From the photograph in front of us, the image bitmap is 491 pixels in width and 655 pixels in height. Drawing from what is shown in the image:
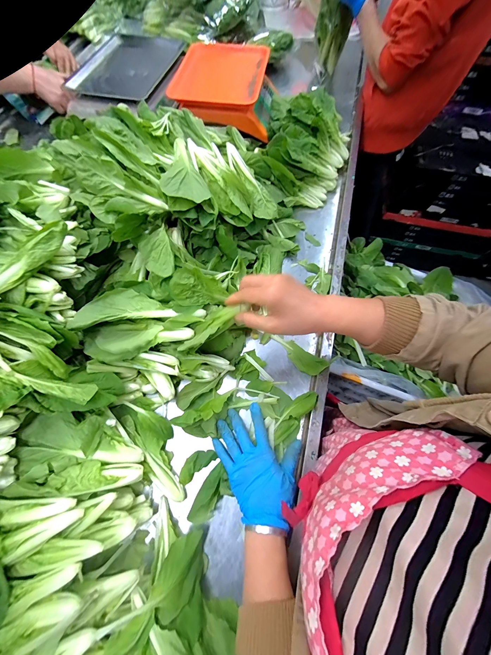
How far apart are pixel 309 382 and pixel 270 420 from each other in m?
0.097

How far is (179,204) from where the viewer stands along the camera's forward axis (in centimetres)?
43.1

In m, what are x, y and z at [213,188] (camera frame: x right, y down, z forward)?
(-0.062, -0.269, 0.484)

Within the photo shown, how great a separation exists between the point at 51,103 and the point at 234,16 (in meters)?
0.603

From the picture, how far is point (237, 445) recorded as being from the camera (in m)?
0.395

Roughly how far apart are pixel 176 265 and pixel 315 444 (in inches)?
15.53

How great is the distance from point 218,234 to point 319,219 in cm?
28.3

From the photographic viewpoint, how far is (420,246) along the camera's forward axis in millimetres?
1208

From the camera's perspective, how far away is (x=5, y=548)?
0.965 feet

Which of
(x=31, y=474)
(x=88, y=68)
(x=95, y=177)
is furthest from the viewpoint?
(x=88, y=68)

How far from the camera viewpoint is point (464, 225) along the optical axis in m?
1.040

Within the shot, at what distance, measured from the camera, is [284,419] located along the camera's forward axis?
16.32 inches

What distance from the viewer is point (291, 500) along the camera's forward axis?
1.124ft

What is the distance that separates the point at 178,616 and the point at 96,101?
107.2cm

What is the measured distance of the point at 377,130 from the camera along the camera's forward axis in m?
0.736

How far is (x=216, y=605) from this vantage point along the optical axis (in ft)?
1.082

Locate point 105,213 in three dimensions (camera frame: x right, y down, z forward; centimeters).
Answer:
(-22.4, -18.3, 39.9)

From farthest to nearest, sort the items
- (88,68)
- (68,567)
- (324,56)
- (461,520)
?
(324,56)
(88,68)
(68,567)
(461,520)

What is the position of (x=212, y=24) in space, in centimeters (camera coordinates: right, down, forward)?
(-9.9, -90.3, 74.5)

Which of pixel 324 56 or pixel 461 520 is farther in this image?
pixel 324 56

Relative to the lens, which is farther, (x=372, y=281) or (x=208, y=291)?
(x=372, y=281)

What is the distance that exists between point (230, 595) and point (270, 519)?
0.129 meters

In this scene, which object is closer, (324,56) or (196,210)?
(196,210)
